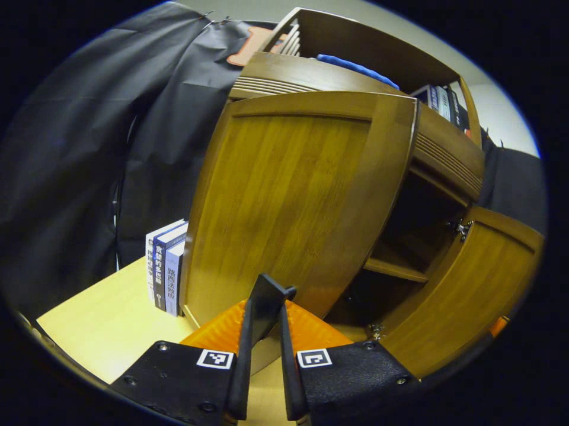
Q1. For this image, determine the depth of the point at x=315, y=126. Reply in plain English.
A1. The point at x=315, y=126 lies at roughly 14.2cm from the camera.

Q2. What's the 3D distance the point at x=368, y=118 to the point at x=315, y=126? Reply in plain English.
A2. Taking depth into account, the point at x=368, y=118 and the point at x=315, y=126 are 5.0cm apart.

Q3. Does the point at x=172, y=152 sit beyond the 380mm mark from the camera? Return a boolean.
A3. true

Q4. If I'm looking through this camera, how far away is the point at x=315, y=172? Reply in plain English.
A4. Measured from the camera, the point at x=315, y=172 is 14.2cm away.

